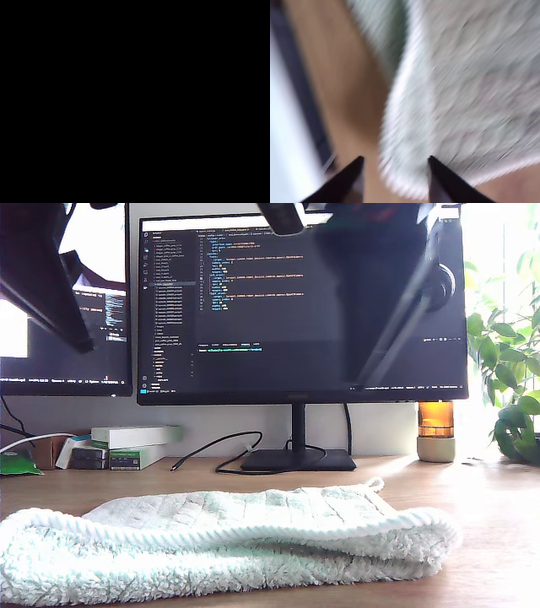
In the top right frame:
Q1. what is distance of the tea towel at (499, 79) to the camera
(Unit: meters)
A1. about 0.229m

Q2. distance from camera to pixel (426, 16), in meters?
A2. about 0.219m

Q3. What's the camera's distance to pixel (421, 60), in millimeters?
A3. about 224mm

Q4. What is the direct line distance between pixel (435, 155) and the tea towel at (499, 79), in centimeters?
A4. about 8.3cm

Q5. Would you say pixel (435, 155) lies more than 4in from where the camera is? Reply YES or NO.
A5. YES

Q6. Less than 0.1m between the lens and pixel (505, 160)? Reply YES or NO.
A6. NO

